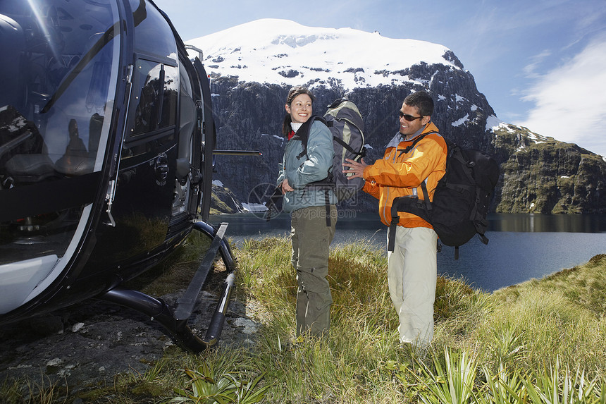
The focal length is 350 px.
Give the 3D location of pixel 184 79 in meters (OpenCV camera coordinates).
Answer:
(-1.19, -1.23, 3.55)

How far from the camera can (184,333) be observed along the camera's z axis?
246 cm

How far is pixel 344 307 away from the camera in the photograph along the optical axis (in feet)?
12.3

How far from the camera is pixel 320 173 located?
104 inches

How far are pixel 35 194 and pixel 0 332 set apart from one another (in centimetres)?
210

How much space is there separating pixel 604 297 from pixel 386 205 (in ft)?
38.7

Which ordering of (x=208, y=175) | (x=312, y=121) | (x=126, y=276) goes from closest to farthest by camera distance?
(x=126, y=276), (x=312, y=121), (x=208, y=175)

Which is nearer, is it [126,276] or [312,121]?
[126,276]

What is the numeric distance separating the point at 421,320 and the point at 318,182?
1.38 m

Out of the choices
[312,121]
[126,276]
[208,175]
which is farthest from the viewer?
[208,175]

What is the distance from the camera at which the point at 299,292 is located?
2.98m

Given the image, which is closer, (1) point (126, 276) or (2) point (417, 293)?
(1) point (126, 276)

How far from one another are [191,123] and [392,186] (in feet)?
6.48

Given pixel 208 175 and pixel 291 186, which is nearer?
pixel 291 186

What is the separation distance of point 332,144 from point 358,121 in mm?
358

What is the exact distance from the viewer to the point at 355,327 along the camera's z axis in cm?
327

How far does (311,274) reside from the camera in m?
2.81

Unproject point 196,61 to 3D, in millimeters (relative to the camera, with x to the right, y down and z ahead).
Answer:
(-1219, -1601, 4043)

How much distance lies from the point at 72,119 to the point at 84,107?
0.10 meters

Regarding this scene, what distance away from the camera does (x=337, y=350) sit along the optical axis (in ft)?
9.13

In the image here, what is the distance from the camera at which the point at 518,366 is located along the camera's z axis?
2629 mm

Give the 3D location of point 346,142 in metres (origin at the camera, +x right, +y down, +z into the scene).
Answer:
(0.35, -0.48, 2.87)

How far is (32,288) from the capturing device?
1706 mm
